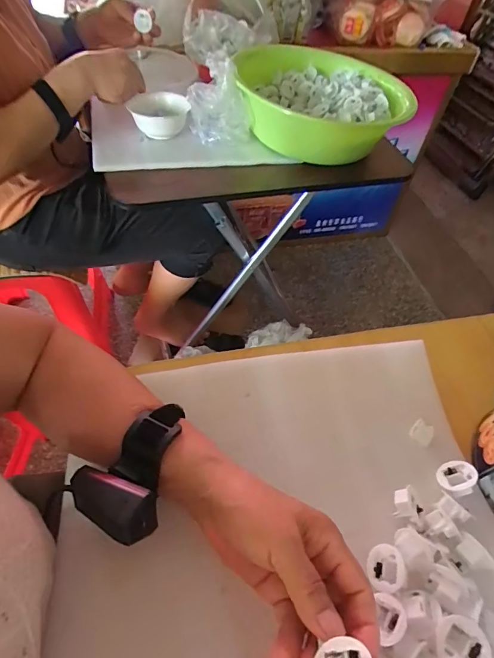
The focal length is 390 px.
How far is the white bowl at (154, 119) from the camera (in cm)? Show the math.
Endpoints: (125, 107), (190, 107)
Physical span ≈ 12.1 cm
Span in pixels = 190 − 125 = 65 px
Depth = focal length × physical span / span in pixels = 390 × 12.1 / 65 = 72.6 cm
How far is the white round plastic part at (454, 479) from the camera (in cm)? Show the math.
Endpoints: (436, 479), (478, 479)
Physical span ≈ 3.8 cm
Span in pixels = 478 − 436 = 42 px
Depth = focal length × physical span / span in pixels = 390 × 3.8 / 42 = 35.3 cm
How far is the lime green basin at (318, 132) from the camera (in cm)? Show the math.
Endpoints: (233, 68), (417, 109)
Physical span ≈ 37.4 cm
Span in pixels = √((417 − 233)² + (109 − 68)²) = 189 px
Depth = focal length × physical span / span in pixels = 390 × 37.4 / 189 = 77.2 cm
